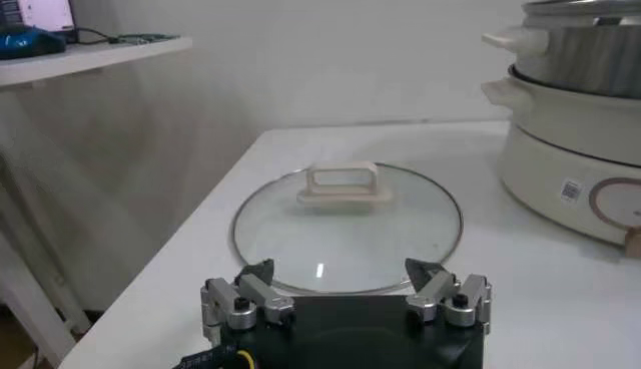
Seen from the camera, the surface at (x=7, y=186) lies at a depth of 94.7 centimetres.
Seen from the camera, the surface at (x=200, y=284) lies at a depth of 33.2 centimetres.
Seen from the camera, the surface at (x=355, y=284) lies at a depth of 31.3 centimetres.
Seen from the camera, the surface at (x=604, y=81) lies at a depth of 28.4 centimetres.
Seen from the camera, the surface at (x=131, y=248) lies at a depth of 100.8 centimetres.
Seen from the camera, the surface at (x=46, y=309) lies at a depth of 83.4 centimetres.
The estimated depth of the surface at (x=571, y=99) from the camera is 30.9 centimetres.
